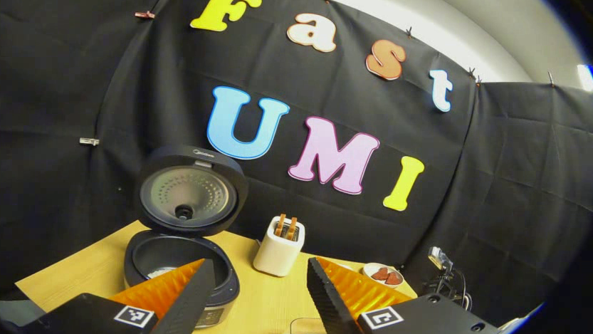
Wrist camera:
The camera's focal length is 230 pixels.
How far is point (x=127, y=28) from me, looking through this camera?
Point (x=127, y=28) sits about 678 millimetres away.
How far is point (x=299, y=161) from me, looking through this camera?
Point (x=299, y=161) sits about 998 millimetres away.
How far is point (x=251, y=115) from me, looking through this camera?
Point (x=251, y=115) sits about 946 millimetres away.
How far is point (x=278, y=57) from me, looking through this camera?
Point (x=278, y=57) sits about 933 millimetres away.
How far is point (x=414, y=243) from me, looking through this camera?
Point (x=414, y=243) sits about 1141 millimetres away.
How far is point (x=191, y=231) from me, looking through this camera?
Point (x=191, y=231) sits about 476 millimetres away.
